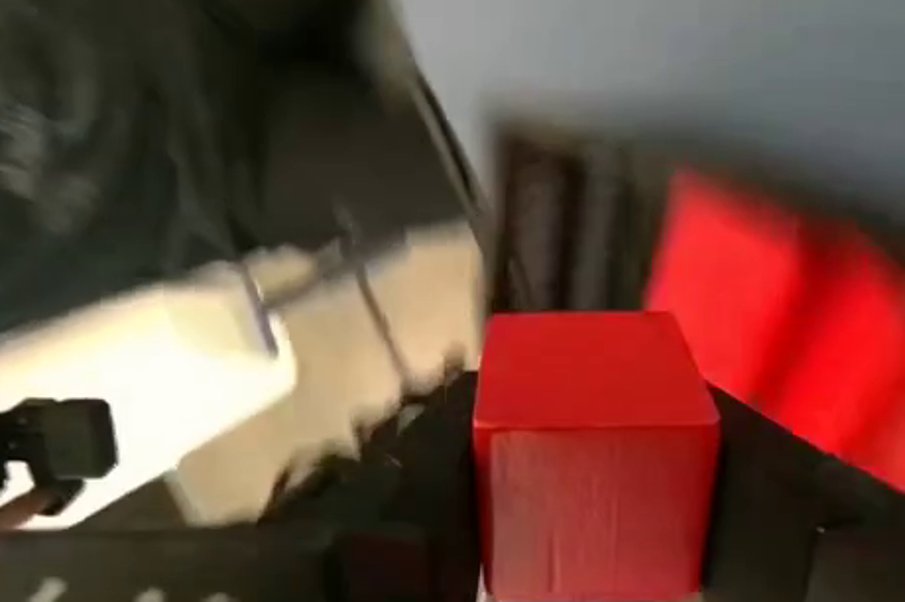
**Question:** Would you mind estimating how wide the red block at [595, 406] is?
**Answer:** The real-world width of the red block at [595, 406] is close to 2.9 cm.

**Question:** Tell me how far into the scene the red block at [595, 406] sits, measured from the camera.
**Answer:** Relative to the camera, the red block at [595, 406] sits at a depth of 7.9 cm.

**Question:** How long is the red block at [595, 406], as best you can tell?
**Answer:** The physical length of the red block at [595, 406] comes to roughly 4.1 cm.

